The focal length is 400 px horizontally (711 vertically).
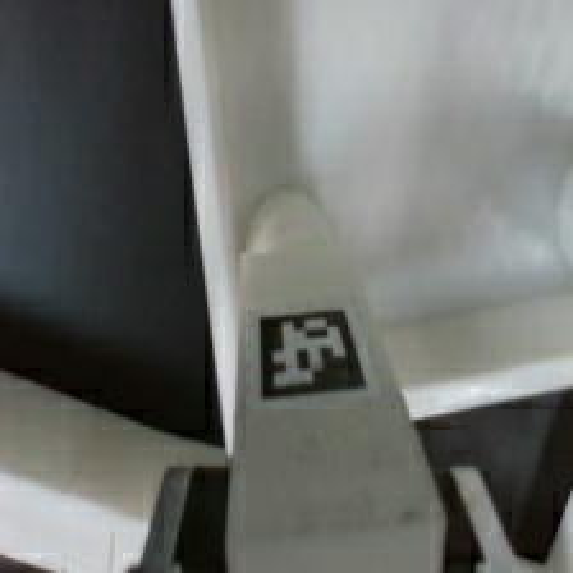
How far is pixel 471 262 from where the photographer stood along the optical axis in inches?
5.91

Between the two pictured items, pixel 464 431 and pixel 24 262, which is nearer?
pixel 24 262

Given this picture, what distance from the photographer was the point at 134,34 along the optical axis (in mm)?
132

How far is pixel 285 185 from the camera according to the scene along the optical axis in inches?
5.23

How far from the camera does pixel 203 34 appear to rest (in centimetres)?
12.4

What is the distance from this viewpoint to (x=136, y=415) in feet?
0.534

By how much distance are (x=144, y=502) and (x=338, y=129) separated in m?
0.100

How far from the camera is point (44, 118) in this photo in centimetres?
13.6

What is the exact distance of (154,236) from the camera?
14.7 cm

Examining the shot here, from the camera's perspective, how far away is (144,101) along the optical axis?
0.136 metres

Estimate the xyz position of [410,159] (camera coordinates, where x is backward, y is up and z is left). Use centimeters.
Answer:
(-14.2, 2.4, -4.2)

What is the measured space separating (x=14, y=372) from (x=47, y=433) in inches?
0.96

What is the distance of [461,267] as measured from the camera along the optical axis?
0.148 m

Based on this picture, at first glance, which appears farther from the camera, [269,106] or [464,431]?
[464,431]

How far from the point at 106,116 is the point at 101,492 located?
0.072m

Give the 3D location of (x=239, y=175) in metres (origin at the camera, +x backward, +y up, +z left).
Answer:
(-0.131, 0.020, 0.017)

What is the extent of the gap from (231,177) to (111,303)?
0.057 meters

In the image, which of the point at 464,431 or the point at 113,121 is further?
the point at 464,431

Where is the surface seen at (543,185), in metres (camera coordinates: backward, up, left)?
(-0.146, 0.020, -0.091)

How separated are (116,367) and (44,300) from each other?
0.094 ft

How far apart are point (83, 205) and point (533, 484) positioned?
0.195 metres
